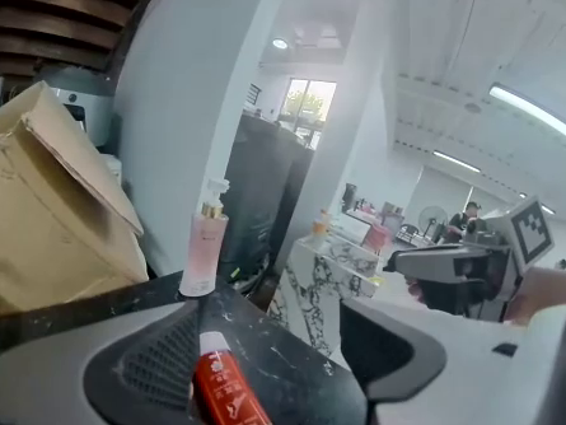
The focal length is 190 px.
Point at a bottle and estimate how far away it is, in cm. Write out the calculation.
Position in the image: (207, 228)
Endpoints: (190, 235), (222, 241)
Size in pixels = √((222 - 190)² + (241 - 235)²) = 33 px
True size ≈ 6.1 cm
Depth = focal length · true size / size in pixels = 190 · 6.1 / 33 = 35.1 cm
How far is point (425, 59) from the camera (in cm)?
156.9
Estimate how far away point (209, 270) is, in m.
0.376
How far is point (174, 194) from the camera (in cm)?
76.0
